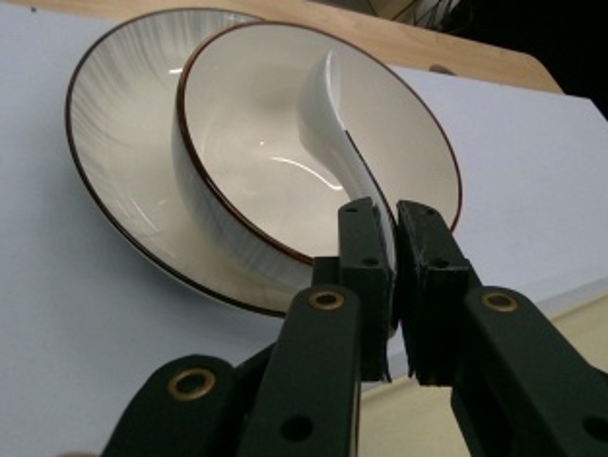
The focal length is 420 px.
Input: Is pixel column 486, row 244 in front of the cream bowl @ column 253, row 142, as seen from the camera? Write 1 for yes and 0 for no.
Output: 0
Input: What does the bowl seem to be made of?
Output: It seems to be made of glazed ceramic.
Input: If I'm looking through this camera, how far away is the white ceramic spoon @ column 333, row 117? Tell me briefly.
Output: I'd say 14.4 cm.
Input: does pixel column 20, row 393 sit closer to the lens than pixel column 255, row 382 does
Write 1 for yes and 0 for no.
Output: 0
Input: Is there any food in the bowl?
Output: No, it's empty.
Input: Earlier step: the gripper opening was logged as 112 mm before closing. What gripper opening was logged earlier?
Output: 112 mm
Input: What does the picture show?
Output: A dark gripper holds a white spoon over a cream bowl that sits on a plate with a dark rim.
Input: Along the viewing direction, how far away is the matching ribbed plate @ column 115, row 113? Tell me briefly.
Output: Its depth is about 19.1 cm.
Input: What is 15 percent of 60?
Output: 15 percent of 60 is 9.
